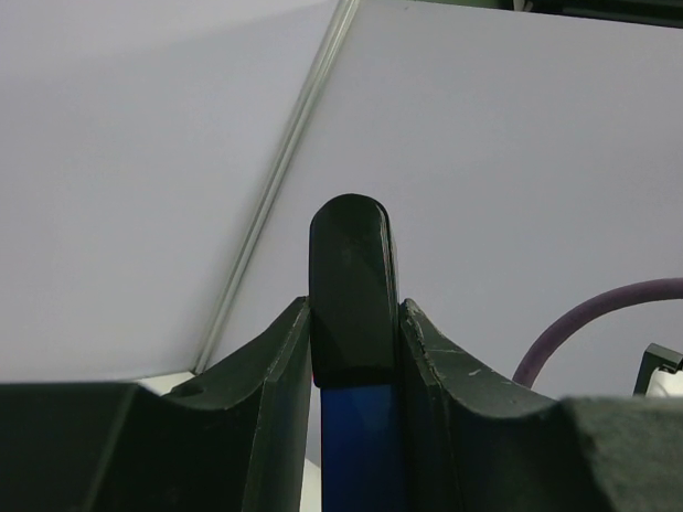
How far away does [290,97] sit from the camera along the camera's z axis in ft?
3.06

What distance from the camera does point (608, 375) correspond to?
678 millimetres

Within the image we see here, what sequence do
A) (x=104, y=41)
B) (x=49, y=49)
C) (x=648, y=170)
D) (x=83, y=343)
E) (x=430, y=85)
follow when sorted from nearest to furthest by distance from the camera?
1. (x=49, y=49)
2. (x=104, y=41)
3. (x=648, y=170)
4. (x=83, y=343)
5. (x=430, y=85)

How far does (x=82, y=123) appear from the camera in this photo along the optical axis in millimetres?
600

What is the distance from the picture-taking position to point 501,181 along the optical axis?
0.78 m

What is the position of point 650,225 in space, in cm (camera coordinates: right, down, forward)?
(49.6, -4.9, 67.4)

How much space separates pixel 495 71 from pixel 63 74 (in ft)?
2.33

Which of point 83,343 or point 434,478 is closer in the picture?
point 434,478

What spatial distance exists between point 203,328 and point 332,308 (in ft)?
3.04

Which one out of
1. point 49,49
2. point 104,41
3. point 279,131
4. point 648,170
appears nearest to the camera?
point 49,49

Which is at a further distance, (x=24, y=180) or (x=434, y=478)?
(x=24, y=180)

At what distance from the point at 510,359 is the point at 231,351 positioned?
1.971 feet

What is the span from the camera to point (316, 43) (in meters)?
0.94

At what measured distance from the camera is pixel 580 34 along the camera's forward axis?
753 mm

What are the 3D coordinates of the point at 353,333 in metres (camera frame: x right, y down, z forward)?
(0.004, 0.022, 0.124)

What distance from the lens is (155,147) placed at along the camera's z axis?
708 mm

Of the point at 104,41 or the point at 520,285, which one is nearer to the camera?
the point at 104,41

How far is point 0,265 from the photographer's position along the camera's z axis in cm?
58.5

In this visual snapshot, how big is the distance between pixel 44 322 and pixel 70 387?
77.3cm

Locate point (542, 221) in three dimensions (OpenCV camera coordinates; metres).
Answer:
(0.350, -0.061, 0.741)

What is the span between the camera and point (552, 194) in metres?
0.74

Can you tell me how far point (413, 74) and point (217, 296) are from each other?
0.64 metres

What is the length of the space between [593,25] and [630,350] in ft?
1.85
